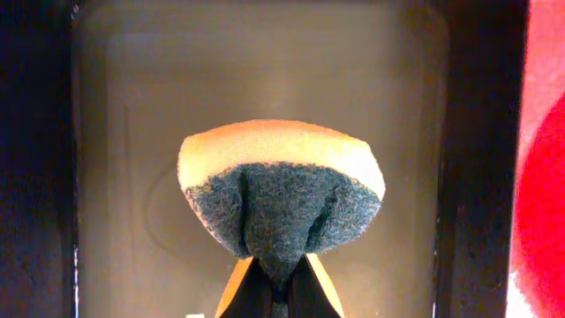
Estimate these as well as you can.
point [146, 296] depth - 14.3 centimeters.
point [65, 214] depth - 13.4 centimeters.
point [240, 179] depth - 6.8 centimeters.
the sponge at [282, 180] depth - 6.8 centimeters.
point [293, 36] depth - 13.6 centimeters.
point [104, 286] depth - 14.2 centimeters.
